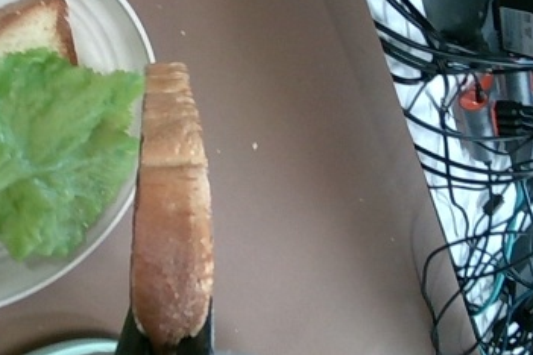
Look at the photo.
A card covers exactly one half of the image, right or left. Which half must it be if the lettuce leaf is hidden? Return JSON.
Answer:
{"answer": "left"}
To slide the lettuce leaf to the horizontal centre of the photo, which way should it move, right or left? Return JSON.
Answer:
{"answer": "right"}
